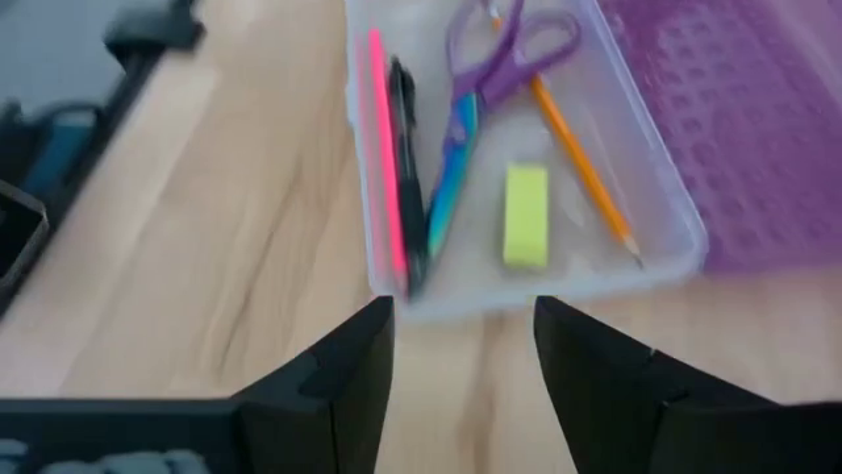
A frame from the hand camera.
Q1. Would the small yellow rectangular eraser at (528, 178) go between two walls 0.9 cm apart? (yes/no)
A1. no

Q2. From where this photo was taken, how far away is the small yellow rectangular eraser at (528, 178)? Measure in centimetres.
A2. 20.9 cm

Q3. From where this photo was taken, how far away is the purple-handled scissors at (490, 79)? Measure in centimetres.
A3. 22.5 cm

